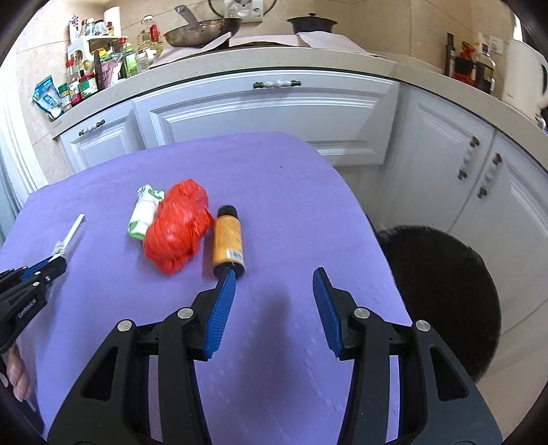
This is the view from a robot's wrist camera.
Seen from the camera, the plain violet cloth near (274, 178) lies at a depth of 24 centimeters.
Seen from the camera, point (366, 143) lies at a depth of 61 centimeters.
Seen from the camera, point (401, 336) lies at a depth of 6 centimeters.
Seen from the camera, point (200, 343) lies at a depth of 6 centimeters.
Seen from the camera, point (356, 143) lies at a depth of 60 centimeters.
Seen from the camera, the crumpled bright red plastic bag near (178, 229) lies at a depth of 15 centimeters.
